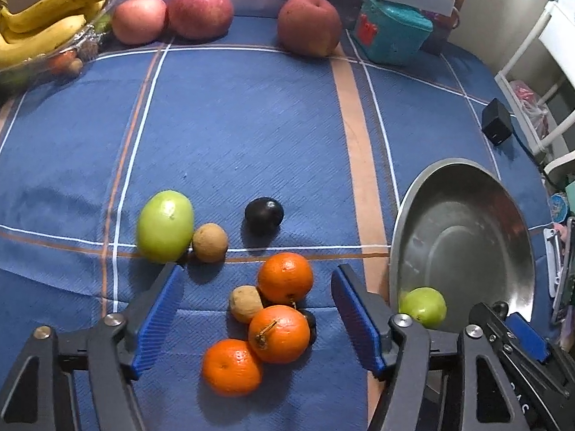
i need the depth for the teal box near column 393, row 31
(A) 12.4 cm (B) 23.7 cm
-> (B) 23.7 cm
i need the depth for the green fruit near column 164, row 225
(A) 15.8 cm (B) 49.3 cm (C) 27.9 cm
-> (A) 15.8 cm
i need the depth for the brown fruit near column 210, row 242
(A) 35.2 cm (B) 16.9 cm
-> (B) 16.9 cm
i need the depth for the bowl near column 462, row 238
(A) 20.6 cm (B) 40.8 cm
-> (A) 20.6 cm
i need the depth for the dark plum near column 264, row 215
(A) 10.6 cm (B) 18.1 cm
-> (B) 18.1 cm
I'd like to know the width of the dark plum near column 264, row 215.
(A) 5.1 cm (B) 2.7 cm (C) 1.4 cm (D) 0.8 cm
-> (B) 2.7 cm
